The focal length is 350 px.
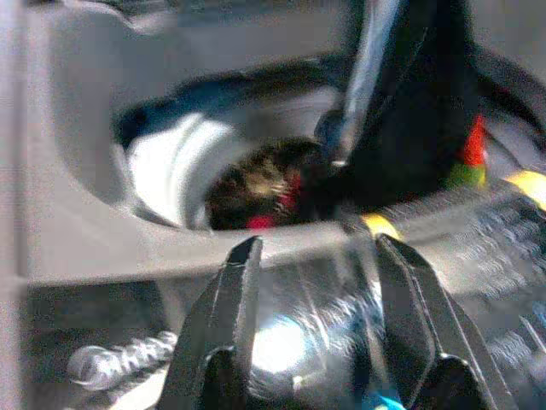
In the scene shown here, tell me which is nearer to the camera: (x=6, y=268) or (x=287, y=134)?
(x=6, y=268)

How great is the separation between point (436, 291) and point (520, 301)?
2.65 inches

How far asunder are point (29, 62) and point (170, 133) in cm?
17.1

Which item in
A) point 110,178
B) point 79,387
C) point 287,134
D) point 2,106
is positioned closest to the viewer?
point 79,387

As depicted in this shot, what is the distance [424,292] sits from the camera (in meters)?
0.08

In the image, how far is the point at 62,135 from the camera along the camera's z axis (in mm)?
176

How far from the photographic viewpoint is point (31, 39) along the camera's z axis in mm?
218

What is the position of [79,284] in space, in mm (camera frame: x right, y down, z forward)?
(-65, 26, 114)

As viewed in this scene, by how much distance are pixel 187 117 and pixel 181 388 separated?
0.36 m

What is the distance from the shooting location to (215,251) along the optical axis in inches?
5.09

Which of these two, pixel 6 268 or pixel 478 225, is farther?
pixel 478 225

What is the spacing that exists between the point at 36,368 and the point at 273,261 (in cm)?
7.6

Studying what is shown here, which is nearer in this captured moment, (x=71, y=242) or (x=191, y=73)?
(x=71, y=242)

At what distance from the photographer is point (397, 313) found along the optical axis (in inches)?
3.39

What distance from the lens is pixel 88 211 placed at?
14.3cm

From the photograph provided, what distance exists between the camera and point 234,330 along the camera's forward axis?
0.07 meters

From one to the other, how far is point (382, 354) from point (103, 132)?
235 mm

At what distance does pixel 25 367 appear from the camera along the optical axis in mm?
96

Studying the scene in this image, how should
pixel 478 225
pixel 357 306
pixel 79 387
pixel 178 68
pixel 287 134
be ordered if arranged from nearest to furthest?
pixel 79 387 → pixel 357 306 → pixel 478 225 → pixel 178 68 → pixel 287 134

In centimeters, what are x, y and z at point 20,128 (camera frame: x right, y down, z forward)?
(-12.2, -3.6, 16.4)

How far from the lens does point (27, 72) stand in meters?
0.20

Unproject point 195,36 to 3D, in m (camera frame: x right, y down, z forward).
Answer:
(-0.075, -0.157, 0.324)

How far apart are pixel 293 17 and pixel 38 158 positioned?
29.0cm
